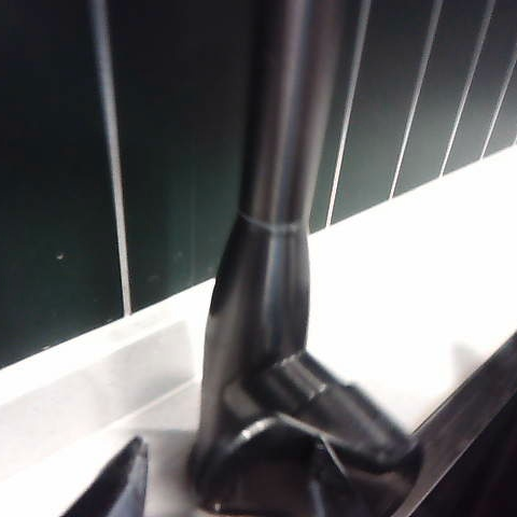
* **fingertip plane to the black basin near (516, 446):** 7.1 inches
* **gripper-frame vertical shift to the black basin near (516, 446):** 8.2 inches down
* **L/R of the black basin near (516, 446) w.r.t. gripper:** right
